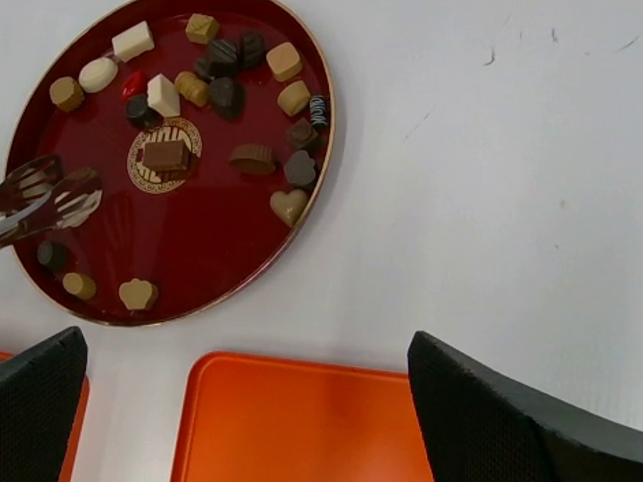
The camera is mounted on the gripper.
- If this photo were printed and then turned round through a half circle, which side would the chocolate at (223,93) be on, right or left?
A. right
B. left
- A
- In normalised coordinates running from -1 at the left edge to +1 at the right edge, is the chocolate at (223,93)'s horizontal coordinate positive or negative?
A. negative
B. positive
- A
